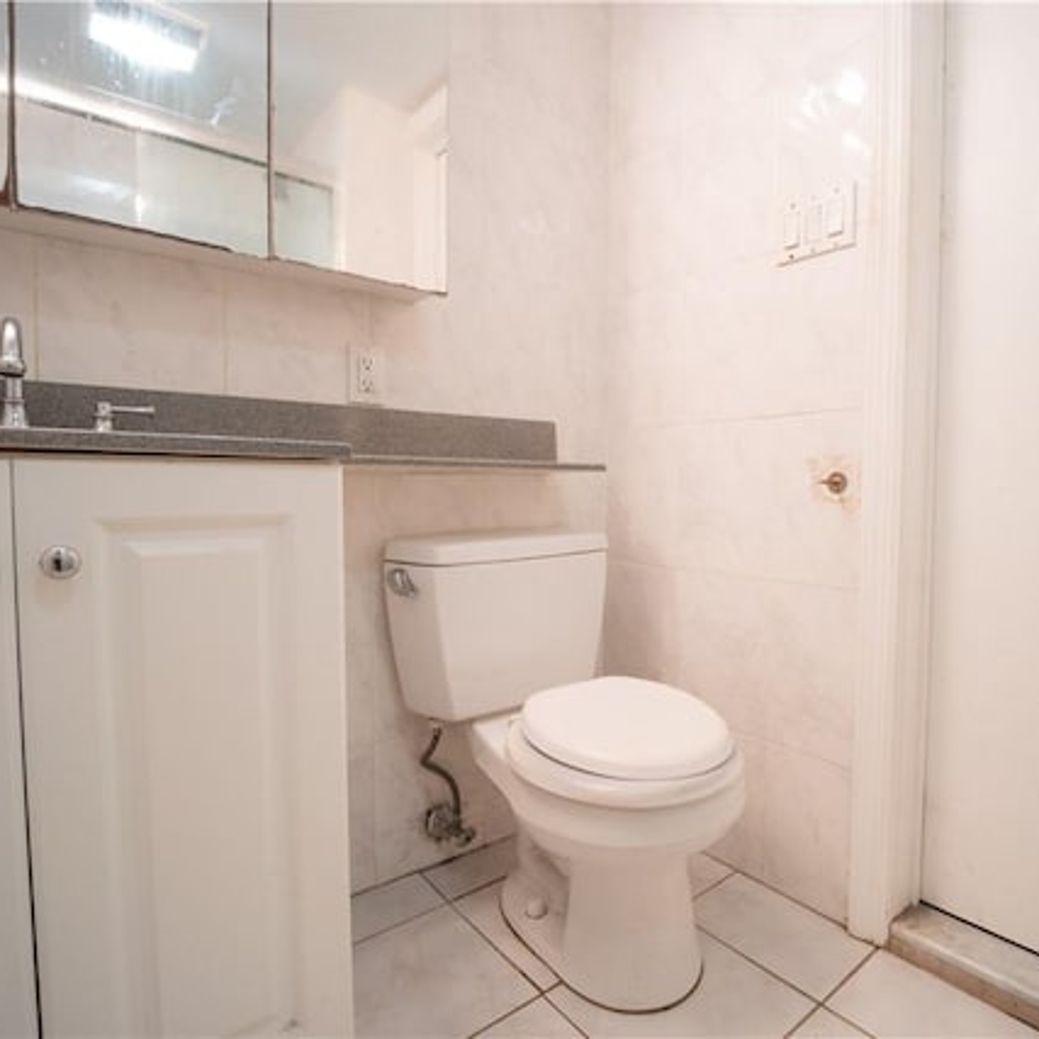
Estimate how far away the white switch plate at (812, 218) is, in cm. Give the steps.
Opposite edges: (854, 181), (778, 263)
Actual size ≈ 20.7 cm
Apparent size = √((854 - 778)² + (263 - 181)²) = 112 px
Focal length ≈ 650 px
Distance from the camera = focal length · actual size / apparent size = 650 · 20.7 / 112 = 120.1 cm
